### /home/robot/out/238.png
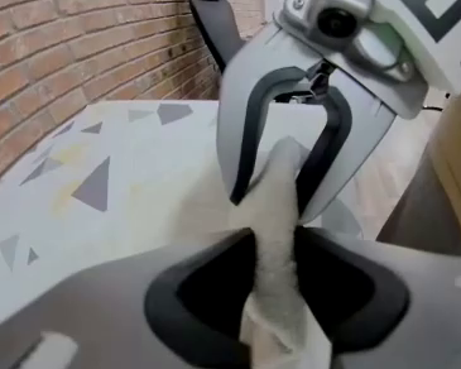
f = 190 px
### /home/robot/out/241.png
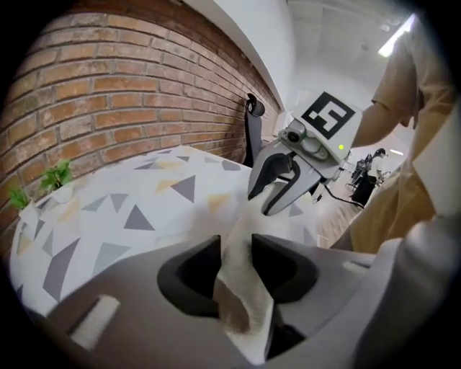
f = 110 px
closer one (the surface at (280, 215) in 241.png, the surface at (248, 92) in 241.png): surface at (280, 215) in 241.png
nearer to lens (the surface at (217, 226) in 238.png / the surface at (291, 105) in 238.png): surface at (217, 226) in 238.png
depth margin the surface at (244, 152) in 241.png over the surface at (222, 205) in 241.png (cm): 104.3
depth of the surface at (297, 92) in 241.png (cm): 170.9
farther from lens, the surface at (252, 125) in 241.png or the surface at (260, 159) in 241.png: surface at (252, 125) in 241.png
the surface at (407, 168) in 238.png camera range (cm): 91.1
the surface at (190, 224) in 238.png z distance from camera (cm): 18.0
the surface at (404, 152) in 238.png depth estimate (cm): 99.4
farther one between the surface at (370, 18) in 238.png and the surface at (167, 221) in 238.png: surface at (167, 221) in 238.png
